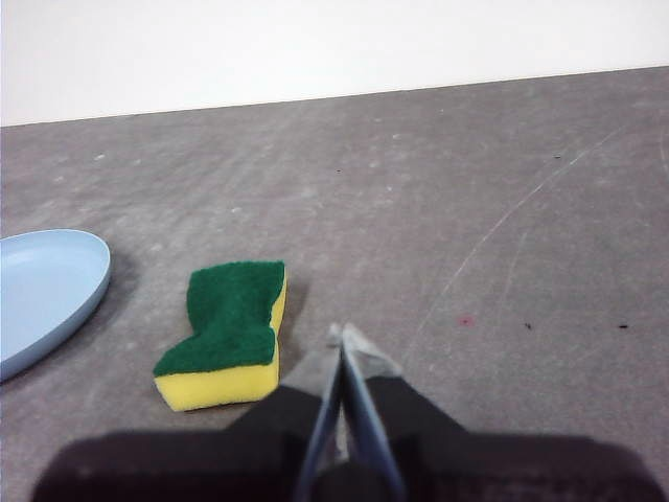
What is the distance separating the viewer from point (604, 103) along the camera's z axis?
58.1cm

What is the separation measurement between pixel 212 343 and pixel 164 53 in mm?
678

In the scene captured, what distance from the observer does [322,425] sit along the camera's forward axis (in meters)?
0.093

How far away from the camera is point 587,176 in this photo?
0.435 m

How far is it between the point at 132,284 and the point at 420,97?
0.500 m

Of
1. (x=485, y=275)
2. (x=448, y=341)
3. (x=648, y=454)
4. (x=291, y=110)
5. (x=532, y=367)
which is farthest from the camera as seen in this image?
(x=291, y=110)

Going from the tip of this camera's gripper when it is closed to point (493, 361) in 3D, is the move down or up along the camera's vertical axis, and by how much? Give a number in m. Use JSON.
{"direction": "down", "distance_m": 0.039}

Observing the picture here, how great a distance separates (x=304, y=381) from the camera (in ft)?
0.319

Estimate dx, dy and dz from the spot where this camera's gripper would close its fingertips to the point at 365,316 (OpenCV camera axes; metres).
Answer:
(0.016, 0.020, 0.187)

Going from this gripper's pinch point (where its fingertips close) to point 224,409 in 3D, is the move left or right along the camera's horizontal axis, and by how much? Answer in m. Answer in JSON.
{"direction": "left", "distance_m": 0.068}

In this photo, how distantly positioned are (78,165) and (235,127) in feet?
0.735

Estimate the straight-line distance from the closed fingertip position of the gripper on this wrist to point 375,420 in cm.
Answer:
5.1

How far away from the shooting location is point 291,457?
2.52 inches

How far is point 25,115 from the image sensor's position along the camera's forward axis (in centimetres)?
91.2

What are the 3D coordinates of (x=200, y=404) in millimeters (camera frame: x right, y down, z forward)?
(-81, 88, 268)

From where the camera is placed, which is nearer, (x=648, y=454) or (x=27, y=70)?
(x=648, y=454)

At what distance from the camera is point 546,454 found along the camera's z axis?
2.18 inches

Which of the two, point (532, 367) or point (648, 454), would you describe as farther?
point (532, 367)

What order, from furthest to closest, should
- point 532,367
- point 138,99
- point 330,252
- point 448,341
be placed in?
point 138,99 > point 330,252 > point 448,341 > point 532,367

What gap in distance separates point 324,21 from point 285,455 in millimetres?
752

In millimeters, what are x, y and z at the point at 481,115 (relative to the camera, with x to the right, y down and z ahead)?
(178, -172, 606)

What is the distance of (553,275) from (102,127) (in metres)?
0.784

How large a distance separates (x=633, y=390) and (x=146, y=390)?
27.6 centimetres

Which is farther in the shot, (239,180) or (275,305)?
(239,180)

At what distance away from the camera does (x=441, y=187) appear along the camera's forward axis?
1.500ft

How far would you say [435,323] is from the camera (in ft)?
1.001

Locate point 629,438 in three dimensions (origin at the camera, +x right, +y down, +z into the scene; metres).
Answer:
(0.136, 0.090, 0.224)
